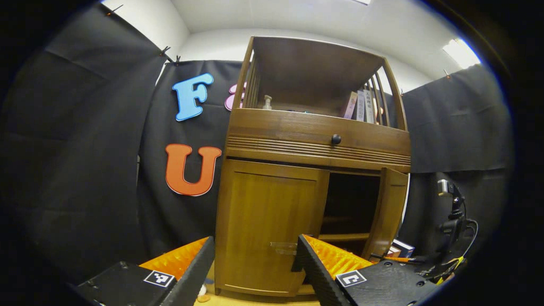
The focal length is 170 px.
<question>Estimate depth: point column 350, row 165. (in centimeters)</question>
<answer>39.8</answer>
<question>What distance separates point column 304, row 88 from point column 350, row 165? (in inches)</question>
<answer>25.3</answer>
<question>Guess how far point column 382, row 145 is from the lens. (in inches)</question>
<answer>16.1</answer>
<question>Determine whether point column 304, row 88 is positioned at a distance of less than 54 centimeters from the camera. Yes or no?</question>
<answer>no</answer>
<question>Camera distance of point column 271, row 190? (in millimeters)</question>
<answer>397</answer>
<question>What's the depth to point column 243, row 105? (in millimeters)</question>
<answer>569</answer>
